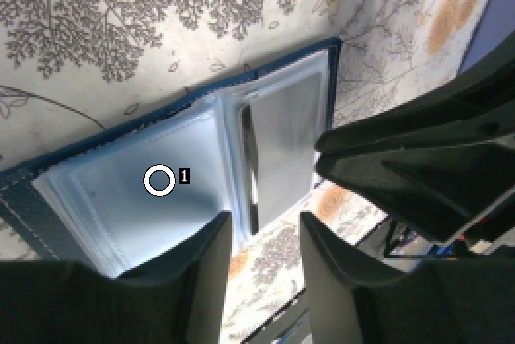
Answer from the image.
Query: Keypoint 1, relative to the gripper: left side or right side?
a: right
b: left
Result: b
